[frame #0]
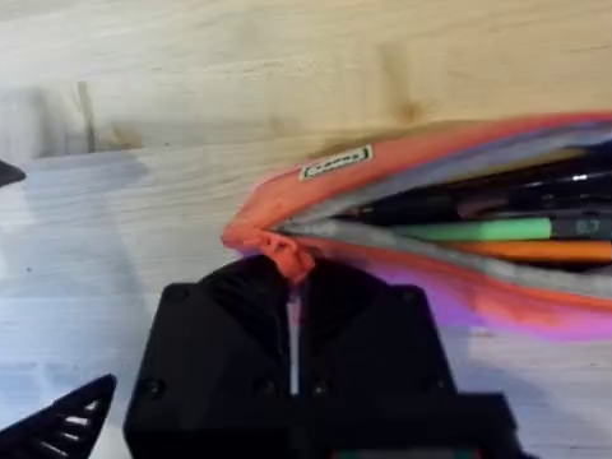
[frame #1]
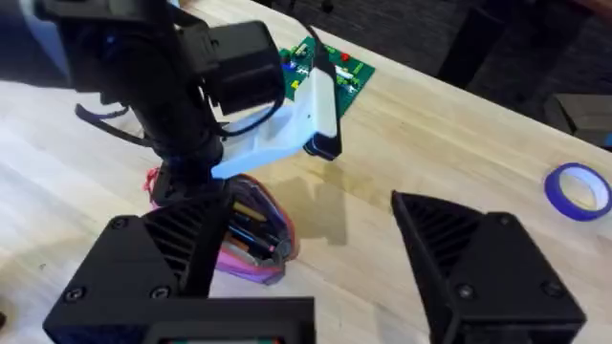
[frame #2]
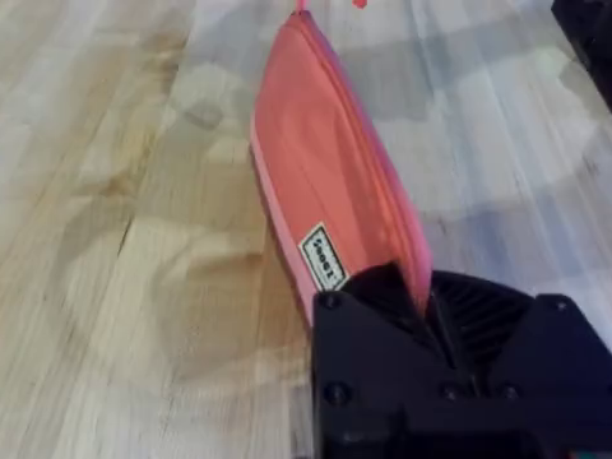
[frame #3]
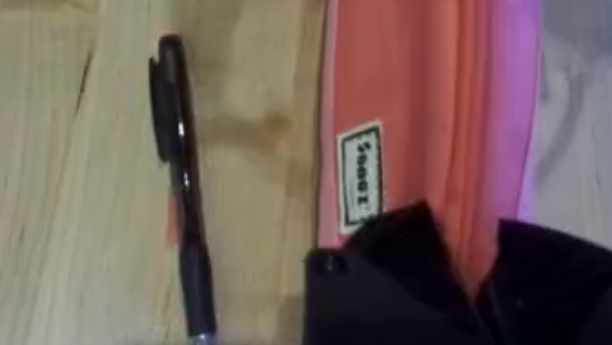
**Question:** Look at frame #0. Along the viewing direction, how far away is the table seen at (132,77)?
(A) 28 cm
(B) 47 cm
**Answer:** (A)

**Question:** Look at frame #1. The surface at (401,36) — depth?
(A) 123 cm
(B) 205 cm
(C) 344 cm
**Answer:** (B)

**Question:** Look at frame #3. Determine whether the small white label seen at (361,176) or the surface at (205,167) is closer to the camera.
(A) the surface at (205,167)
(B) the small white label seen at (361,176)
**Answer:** (B)

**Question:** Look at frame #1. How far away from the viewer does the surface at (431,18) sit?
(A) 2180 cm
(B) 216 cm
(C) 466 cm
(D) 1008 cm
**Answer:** (B)

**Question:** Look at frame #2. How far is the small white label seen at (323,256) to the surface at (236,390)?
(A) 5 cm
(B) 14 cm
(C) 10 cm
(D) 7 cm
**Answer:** (C)

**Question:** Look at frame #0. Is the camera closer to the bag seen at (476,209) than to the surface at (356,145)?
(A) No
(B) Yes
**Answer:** (B)

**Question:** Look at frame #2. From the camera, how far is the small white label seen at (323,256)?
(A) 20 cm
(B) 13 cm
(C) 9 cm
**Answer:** (A)

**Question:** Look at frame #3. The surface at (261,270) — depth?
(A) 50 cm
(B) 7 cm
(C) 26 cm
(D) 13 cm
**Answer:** (C)

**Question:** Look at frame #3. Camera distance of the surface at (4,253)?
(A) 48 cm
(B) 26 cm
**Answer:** (B)

